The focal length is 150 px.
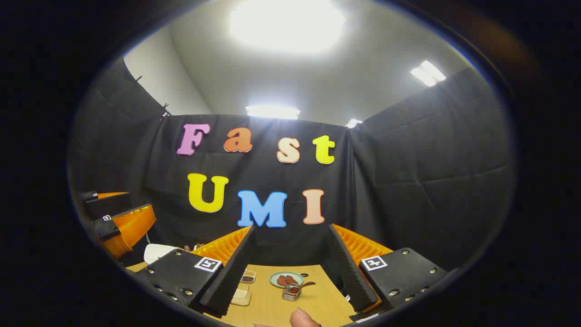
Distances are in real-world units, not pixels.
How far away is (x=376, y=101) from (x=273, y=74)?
2282 mm

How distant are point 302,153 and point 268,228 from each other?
2.315 feet

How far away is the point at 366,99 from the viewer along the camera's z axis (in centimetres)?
256.8

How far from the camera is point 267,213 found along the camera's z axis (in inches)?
38.10

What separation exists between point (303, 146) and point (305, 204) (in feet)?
1.770

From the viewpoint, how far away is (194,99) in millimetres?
2210

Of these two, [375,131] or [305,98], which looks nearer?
[375,131]

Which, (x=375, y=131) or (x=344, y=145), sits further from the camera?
(x=344, y=145)

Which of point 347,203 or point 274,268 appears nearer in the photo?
point 274,268

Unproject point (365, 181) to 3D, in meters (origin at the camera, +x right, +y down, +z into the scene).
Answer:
(0.541, 0.117, 0.950)

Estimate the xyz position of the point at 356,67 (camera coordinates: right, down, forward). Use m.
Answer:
(1.132, -1.957, 1.762)

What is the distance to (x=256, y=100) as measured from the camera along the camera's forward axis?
284.1 cm

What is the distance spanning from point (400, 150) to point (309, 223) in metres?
0.835

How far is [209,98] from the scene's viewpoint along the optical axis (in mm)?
2607

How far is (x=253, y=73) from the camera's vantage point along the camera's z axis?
80.68 inches

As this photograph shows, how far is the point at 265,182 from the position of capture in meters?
1.031

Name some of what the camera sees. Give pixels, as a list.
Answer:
- rice cooker (158,251)

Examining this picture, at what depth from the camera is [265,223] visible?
945mm
